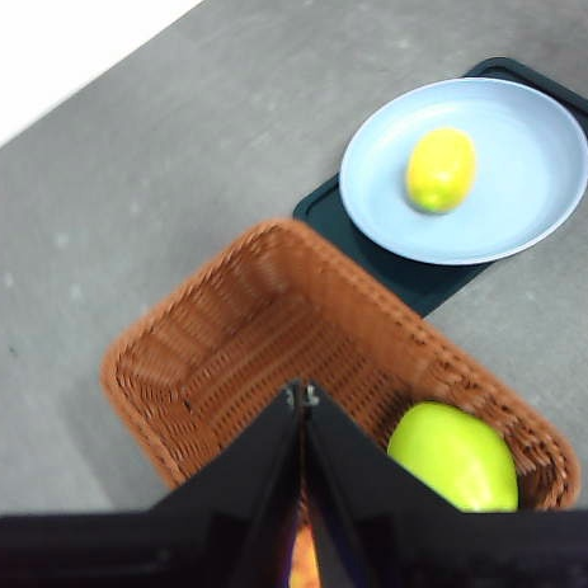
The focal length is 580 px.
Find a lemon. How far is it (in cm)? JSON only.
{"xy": [440, 174], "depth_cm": 45.9}
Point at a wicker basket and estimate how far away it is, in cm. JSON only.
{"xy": [282, 309], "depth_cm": 48.2}
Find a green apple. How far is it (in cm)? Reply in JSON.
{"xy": [442, 445], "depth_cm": 32.7}
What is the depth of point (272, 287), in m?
0.488
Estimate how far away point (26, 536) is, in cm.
5.4
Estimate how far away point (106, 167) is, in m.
0.633
